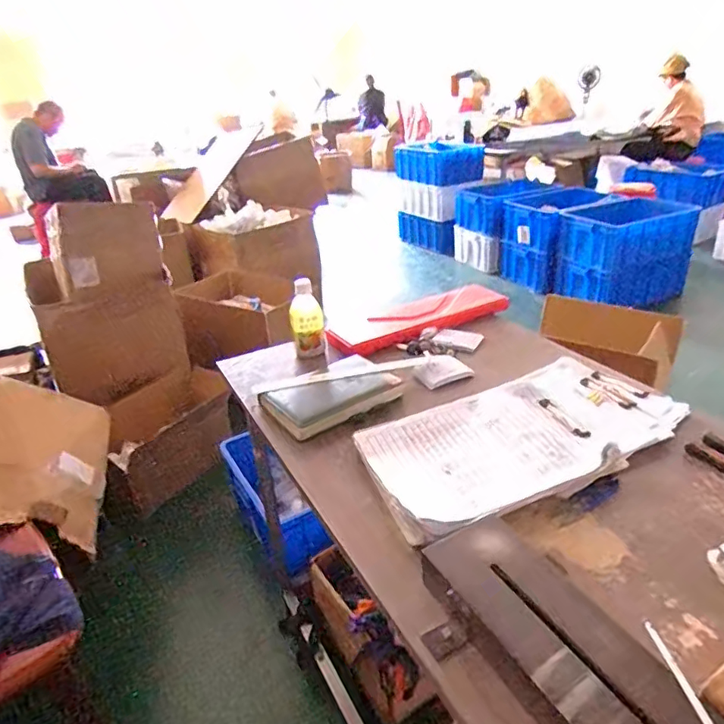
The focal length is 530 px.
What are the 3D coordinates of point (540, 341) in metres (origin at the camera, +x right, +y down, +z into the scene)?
(0.357, -0.041, 1.064)

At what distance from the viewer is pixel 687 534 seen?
60.2 cm

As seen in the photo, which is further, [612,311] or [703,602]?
[612,311]

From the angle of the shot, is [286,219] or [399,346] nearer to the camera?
[399,346]

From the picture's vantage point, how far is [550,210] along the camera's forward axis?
2588 millimetres

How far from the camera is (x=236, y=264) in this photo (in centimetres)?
264.1

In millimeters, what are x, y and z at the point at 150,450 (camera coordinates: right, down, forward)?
(-624, 262, 1578)

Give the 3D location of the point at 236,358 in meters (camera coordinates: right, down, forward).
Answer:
(-0.245, -0.006, 1.046)

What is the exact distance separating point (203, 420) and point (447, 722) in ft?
3.31

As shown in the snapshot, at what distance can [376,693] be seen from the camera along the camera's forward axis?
994 millimetres

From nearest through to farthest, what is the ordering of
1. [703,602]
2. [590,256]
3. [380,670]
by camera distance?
[703,602], [380,670], [590,256]

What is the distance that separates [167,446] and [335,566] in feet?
2.37

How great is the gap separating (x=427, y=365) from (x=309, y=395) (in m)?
0.21

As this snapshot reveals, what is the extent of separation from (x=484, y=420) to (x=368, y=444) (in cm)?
17.2

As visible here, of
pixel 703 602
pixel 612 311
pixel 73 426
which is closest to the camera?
pixel 703 602

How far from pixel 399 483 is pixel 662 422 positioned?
40.4cm

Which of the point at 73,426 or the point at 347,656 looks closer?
the point at 347,656

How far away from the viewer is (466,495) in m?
0.65

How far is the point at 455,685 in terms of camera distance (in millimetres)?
491

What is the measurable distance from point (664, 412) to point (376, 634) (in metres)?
0.65

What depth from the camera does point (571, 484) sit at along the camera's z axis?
659 mm

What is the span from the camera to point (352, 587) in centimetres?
106.6

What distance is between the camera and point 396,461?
27.65 inches
